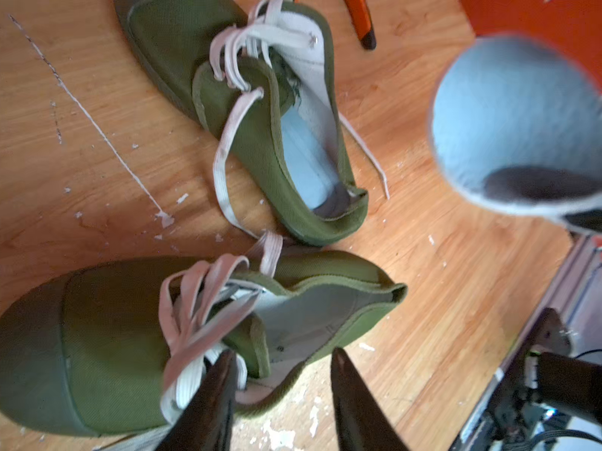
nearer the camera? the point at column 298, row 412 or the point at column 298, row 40 the point at column 298, row 40
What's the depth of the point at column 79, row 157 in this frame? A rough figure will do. 0.17 m
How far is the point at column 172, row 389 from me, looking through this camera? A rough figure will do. 0.11 m
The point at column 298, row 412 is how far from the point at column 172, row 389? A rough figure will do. 0.16 m
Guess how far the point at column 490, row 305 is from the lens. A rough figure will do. 0.36 m
